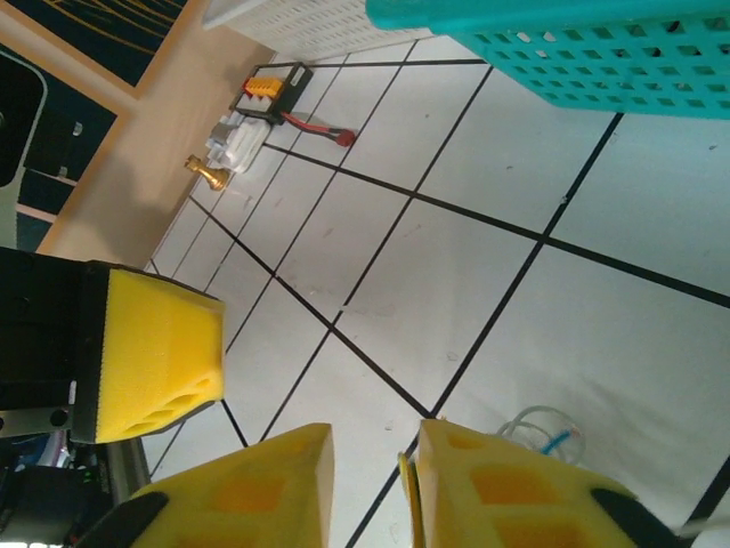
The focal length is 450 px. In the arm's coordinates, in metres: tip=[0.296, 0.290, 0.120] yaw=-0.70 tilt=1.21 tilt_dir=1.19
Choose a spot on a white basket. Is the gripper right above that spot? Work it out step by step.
White basket: pixel (302, 29)
Going straight down, the gripper lands at: (571, 508)
Gap right in the picture ≈ -0.101 m
Gap up in the picture ≈ 0.382 m
Picture right, in the arm's axes = (cos(yaw), sin(yaw)) = (cos(-0.70), sin(-0.70)) = (0.765, -0.644)
Picture up, in the arm's axes = (-sin(yaw), cos(yaw)) = (0.644, 0.765)
Move = gap right × picture right + gap up × picture up = -0.101 × (0.765, -0.644) + 0.382 × (0.644, 0.765) = (0.169, 0.357) m
Goal = tip + move = (0.296, 0.290) + (0.169, 0.357) = (0.465, 0.647) m
Distance to move = √(0.169² + 0.357²) = 0.395 m
Lined up (within 0.02 m)? 0.395 ≥ 0.02, so no
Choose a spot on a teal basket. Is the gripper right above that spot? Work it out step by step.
Teal basket: pixel (653, 63)
Going straight down, the gripper lands at: (571, 508)
Gap right in the picture ≈ 0.083 m
Gap up in the picture ≈ 0.117 m
Picture right, in the arm's axes = (cos(yaw), sin(yaw)) = (cos(-0.70), sin(-0.70)) = (0.765, -0.644)
Picture up, in the arm's axes = (-sin(yaw), cos(yaw)) = (0.644, 0.765)
Move = gap right × picture right + gap up × picture up = 0.083 × (0.765, -0.644) + 0.117 × (0.644, 0.765) = (0.139, 0.036) m
Goal = tip + move = (0.296, 0.290) + (0.139, 0.036) = (0.435, 0.326) m
Distance to move = √(0.139² + 0.036²) = 0.144 m
Lined up (within 0.02 m)? 0.144 ≥ 0.02, so no
